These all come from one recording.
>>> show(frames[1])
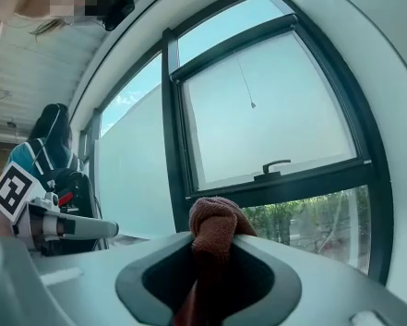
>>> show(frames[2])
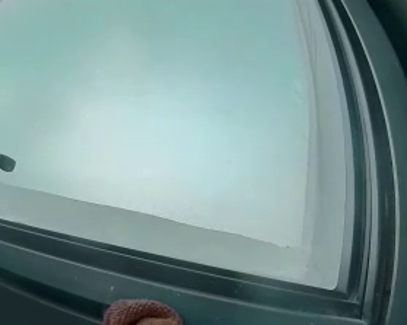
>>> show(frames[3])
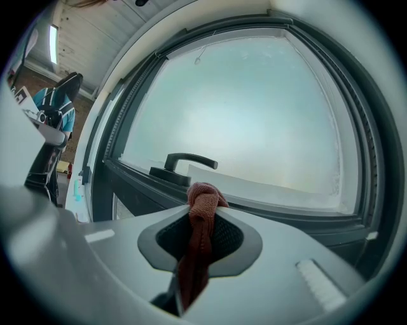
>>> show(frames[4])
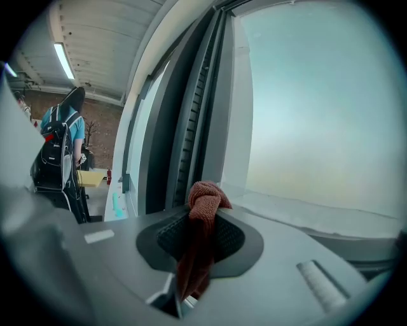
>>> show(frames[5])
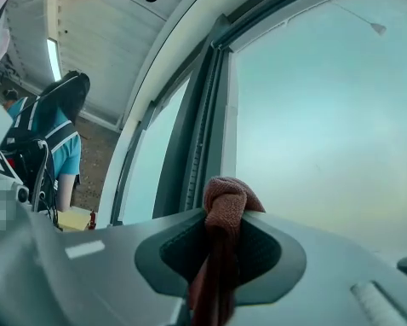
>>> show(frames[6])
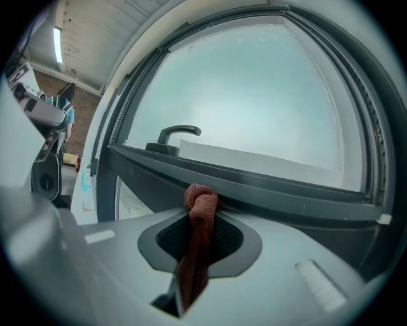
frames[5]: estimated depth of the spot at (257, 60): 297 millimetres
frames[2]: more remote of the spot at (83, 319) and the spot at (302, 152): The spot at (302, 152)
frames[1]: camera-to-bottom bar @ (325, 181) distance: 428 millimetres
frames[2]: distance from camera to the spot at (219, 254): 167 millimetres
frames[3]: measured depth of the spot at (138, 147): 346 millimetres
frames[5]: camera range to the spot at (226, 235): 83 millimetres
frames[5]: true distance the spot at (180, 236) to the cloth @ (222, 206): 36 millimetres
